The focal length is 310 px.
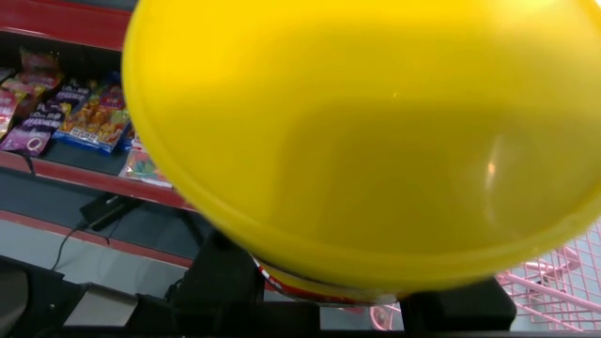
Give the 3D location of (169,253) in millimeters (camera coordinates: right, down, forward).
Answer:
(-432, 284, 1023)

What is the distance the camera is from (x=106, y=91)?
78.3 cm

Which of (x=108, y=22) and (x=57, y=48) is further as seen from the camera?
(x=57, y=48)

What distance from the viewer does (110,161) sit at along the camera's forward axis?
706 millimetres

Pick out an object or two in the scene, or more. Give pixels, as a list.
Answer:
- pink cart [554, 291]

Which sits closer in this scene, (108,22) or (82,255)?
(108,22)

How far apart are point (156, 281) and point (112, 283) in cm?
15.3

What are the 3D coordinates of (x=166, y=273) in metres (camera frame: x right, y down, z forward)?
(-0.453, 0.360, 1.051)

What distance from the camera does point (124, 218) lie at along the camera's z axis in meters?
1.079

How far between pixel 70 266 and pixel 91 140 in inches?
25.09

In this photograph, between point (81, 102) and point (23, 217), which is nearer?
point (81, 102)

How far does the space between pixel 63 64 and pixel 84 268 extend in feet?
2.246

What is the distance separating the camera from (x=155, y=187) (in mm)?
681

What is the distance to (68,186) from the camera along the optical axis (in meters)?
1.111

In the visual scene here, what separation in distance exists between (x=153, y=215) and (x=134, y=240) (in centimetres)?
10.1

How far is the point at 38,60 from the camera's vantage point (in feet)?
2.831

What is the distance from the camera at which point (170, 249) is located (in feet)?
3.383

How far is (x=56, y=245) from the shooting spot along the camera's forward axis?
1098 millimetres
